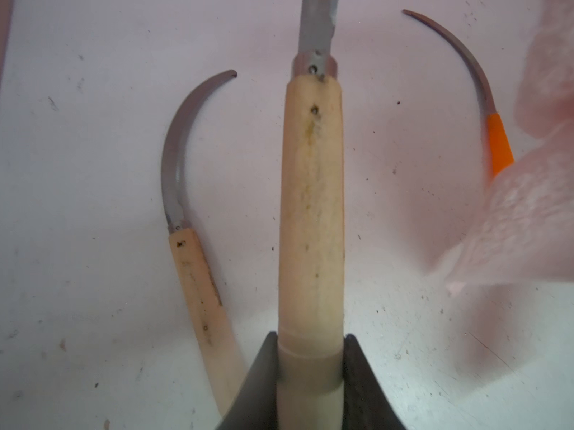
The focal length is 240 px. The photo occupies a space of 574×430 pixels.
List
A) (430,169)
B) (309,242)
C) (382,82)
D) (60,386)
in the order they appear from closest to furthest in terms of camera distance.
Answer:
(309,242)
(60,386)
(430,169)
(382,82)

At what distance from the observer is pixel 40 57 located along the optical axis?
9.94 inches

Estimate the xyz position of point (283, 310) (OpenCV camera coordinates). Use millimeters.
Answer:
(-1, 28, 77)

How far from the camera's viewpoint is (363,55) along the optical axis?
275 millimetres

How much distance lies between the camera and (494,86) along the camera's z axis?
27.3 cm

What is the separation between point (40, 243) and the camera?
208 mm

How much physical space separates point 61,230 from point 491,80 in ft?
1.550

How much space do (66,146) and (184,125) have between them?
100mm

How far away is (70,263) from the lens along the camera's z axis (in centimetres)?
20.5

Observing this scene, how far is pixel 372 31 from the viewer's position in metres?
0.285

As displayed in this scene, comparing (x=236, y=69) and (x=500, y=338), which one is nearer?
(x=500, y=338)

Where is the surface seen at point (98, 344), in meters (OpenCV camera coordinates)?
(-0.138, 0.089, 0.191)

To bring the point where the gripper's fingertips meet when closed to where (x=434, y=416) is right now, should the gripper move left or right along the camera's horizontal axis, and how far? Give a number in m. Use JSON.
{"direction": "right", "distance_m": 0.111}

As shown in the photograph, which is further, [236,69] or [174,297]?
[236,69]

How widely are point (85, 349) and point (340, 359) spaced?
0.673 feet

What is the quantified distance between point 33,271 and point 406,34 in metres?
0.434

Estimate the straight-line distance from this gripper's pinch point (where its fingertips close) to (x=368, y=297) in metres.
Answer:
0.128

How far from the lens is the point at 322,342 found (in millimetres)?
73

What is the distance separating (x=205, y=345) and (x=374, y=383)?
142mm

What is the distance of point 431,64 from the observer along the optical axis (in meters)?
0.277

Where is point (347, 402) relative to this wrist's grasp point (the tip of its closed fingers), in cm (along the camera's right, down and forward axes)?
(0.8, -0.1, -3.1)

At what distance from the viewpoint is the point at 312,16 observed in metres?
0.091

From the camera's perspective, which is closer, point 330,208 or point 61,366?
point 330,208

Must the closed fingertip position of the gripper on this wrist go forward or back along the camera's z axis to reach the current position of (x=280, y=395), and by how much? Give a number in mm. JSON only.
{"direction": "back", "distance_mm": 26}

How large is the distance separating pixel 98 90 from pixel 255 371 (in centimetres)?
29.0

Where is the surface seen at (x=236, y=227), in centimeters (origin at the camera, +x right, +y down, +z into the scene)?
(-4.3, 1.0, 21.5)

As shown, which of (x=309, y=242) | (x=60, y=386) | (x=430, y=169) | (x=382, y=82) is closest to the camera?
(x=309, y=242)
